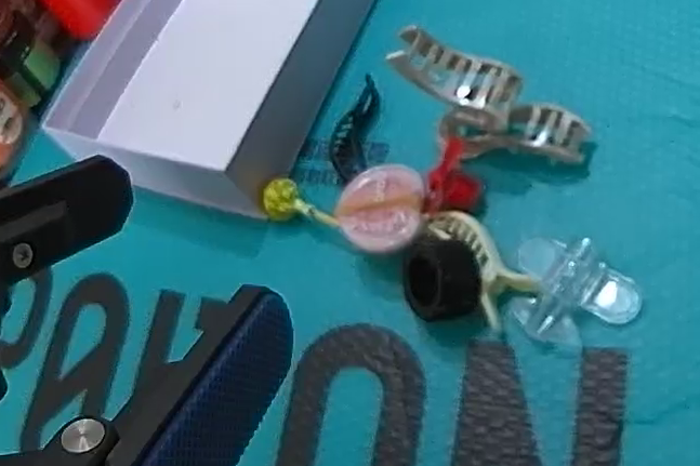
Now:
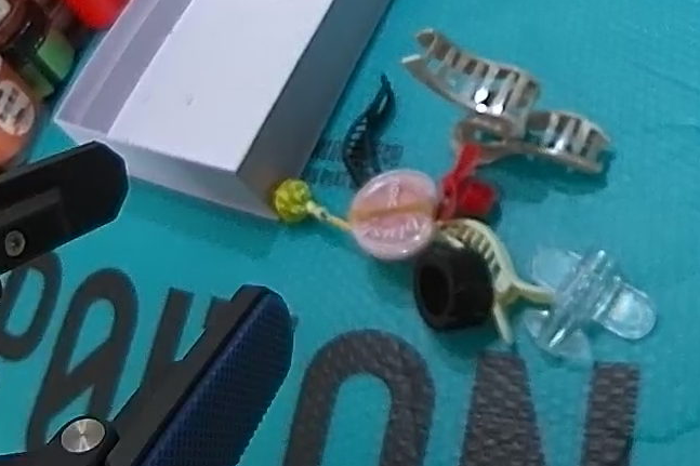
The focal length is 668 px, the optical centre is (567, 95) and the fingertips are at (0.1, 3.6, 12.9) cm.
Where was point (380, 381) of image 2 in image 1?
[372, 374]
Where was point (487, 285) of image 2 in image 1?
[475, 276]
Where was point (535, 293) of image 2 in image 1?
[521, 282]
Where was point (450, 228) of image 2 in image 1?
[437, 221]
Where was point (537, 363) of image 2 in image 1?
[526, 351]
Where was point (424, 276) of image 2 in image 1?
[413, 268]
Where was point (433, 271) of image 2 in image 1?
[421, 264]
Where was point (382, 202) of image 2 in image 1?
[369, 196]
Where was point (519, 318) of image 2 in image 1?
[507, 307]
